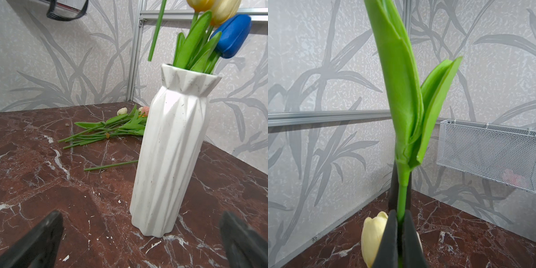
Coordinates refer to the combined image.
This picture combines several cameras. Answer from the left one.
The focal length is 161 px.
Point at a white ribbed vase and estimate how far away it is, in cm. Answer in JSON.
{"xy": [171, 143], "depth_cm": 19.3}
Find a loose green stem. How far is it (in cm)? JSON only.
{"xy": [112, 165], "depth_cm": 39.1}
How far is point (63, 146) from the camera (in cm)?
42.5
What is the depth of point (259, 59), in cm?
48.6
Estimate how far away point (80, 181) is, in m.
0.334
